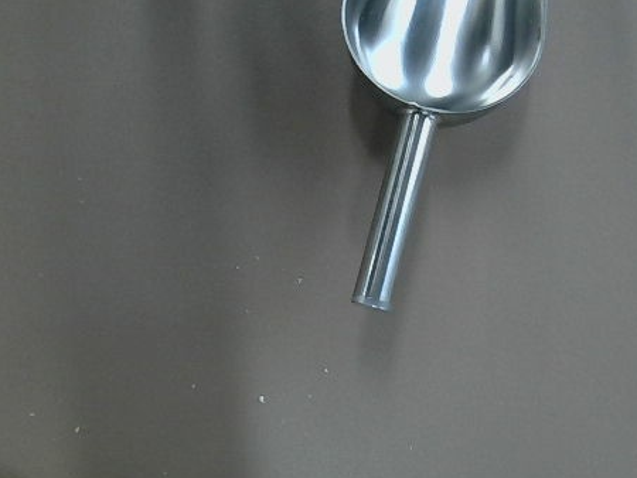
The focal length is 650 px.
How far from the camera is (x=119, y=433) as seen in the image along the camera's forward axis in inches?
13.68

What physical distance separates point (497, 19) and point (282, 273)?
17.0 cm

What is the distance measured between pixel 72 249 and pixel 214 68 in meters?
0.121

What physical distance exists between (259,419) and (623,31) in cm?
28.6

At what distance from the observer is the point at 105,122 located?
354 mm

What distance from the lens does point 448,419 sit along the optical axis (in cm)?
34.3

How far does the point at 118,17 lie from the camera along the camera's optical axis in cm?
35.7

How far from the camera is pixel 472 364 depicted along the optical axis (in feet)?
1.128

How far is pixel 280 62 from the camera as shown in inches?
13.91

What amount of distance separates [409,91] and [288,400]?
171 mm

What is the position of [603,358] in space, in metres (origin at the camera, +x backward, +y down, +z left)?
(-0.342, 0.064, -0.154)

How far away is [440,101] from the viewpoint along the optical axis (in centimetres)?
31.9

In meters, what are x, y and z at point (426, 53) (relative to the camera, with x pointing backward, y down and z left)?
(-0.326, -0.092, -0.054)

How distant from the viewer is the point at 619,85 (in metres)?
0.347

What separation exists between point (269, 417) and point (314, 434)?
26 mm

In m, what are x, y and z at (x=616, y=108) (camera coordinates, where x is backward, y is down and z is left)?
(-0.347, -0.071, -0.161)

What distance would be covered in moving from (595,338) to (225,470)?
210mm

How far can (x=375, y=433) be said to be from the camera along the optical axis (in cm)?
34.4
